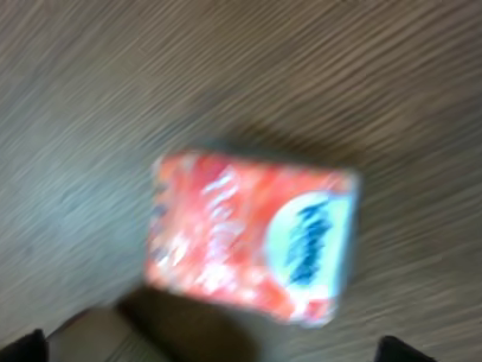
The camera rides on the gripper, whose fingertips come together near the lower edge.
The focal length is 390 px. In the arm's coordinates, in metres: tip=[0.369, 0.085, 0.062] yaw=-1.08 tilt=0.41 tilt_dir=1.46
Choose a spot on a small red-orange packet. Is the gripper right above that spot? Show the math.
Small red-orange packet: at (249, 248)
Where the gripper would land: (254, 286)
Offset right in the picture ≈ -0.002 m
Offset up in the picture ≈ 0.013 m
Picture right, in the arm's axes = (cos(yaw), sin(yaw)) = (cos(-1.08), sin(-1.08)) = (0.471, -0.882)
Picture up, in the arm's axes = (-sin(yaw), cos(yaw)) = (0.882, 0.471)
Move = offset right * picture right + offset up * picture up = -0.002 * (0.471, -0.882) + 0.013 * (0.882, 0.471) = (0.011, 0.008) m
Goal = tip + move = (0.369, 0.085) + (0.011, 0.008) = (0.380, 0.093) m
Distance to move = sqrt(0.011^2 + 0.008^2) = 0.014 m
Lined up (within 0.02 m)? 0.014 < 0.02, so yes
